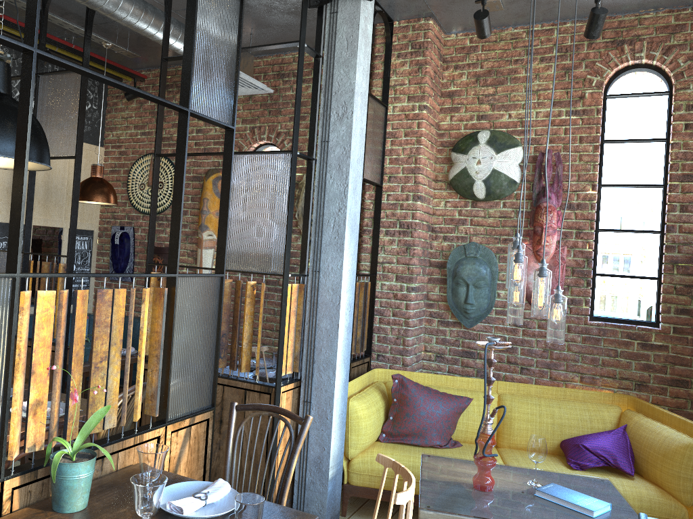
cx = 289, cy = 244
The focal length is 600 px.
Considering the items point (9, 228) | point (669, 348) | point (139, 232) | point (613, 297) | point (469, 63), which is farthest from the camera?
point (139, 232)

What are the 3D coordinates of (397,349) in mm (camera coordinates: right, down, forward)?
(780, 758, 4306)

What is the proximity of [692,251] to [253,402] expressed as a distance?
293cm

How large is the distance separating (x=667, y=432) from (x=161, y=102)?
325 cm

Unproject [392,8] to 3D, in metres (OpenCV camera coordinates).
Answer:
(0.72, -1.67, 4.22)

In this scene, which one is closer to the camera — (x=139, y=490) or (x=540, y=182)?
(x=139, y=490)

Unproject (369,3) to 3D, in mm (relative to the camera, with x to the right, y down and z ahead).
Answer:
(456, -1383, 3424)

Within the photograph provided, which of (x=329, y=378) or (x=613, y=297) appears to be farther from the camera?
(x=613, y=297)

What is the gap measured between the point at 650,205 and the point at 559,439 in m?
1.68

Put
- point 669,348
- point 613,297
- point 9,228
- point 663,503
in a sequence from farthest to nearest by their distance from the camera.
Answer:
point 613,297, point 669,348, point 663,503, point 9,228

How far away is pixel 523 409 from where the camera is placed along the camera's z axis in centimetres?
389

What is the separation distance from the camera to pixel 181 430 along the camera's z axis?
97.3 inches

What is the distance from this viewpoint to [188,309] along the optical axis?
2.48 metres

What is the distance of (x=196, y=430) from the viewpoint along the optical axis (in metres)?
2.56

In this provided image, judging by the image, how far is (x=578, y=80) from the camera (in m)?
4.17

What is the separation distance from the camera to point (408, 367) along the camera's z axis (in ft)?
14.0

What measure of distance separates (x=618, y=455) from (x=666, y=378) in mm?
730

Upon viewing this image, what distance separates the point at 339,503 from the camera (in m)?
3.42

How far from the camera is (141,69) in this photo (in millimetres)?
6081

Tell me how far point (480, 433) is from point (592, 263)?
6.27 feet

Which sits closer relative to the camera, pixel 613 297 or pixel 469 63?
pixel 613 297

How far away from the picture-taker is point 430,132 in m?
4.43

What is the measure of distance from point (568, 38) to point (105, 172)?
14.7ft
